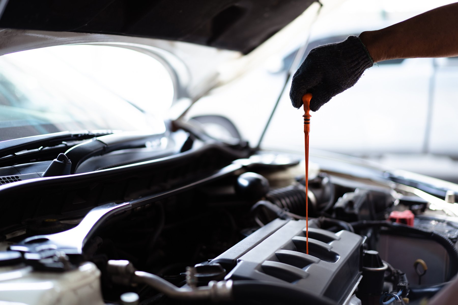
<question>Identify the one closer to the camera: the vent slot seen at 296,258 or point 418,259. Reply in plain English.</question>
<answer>Comparing how far the vent slot seen at 296,258 and point 418,259 are from the camera, the nearer is the vent slot seen at 296,258.</answer>
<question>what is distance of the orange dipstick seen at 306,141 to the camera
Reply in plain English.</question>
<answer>The camera is separated from the orange dipstick seen at 306,141 by 96.1 cm.</answer>
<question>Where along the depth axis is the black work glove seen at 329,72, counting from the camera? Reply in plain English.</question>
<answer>The black work glove seen at 329,72 has a depth from the camera of 95.2 cm.</answer>
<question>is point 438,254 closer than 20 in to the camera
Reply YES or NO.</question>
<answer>NO</answer>
